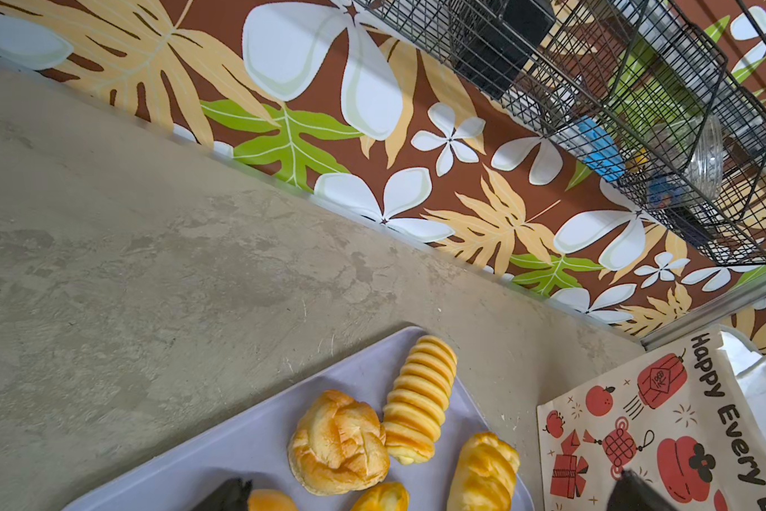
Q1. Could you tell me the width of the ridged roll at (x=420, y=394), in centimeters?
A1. About 6 cm, judging by the image.

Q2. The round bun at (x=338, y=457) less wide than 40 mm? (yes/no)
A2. No

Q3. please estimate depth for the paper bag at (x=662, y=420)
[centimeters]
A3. It's 40 cm away.

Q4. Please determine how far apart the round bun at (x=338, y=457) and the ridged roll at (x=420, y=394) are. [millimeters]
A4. Approximately 113 mm.

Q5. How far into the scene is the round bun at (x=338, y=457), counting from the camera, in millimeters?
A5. Maybe 322 mm.

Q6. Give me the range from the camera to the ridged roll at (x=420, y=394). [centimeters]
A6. 41 cm or so.

